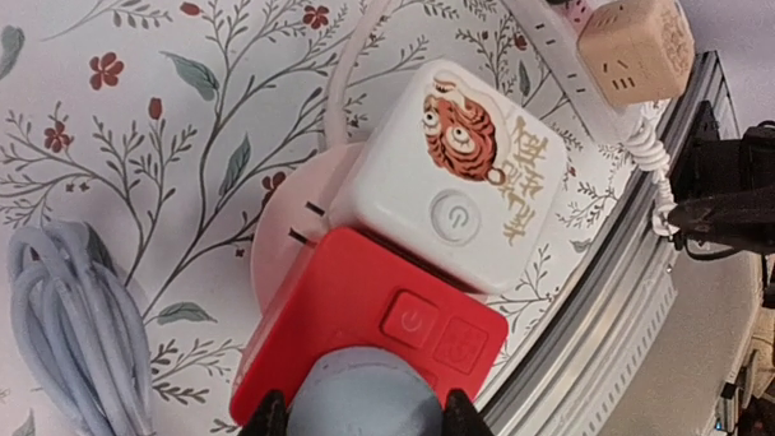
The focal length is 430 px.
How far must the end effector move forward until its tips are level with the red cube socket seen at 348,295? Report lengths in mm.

Something like 19mm.

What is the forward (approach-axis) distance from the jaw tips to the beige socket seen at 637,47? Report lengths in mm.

The beige socket seen at 637,47: 164mm.

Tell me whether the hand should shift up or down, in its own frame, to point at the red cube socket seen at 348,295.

Shift up.

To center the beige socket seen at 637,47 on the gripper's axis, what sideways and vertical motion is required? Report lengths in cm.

It's 16.0cm to the right and 7.3cm up in the gripper's frame.

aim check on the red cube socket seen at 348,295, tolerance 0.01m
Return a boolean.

false

